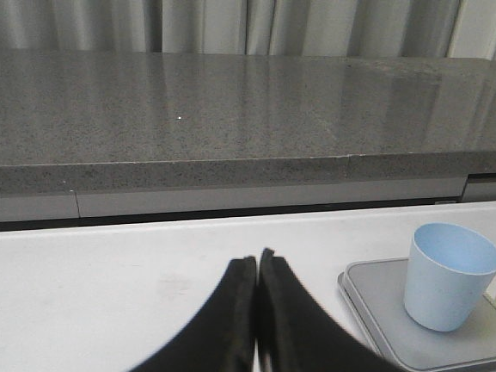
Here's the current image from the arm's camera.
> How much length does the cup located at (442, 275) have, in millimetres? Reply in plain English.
Tip to tip, the cup located at (442, 275) measures about 99 mm.
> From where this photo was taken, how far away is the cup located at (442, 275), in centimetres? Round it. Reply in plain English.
The distance from the camera to the cup located at (442, 275) is 36 cm.
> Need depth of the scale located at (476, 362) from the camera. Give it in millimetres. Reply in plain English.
The depth of the scale located at (476, 362) is 374 mm.
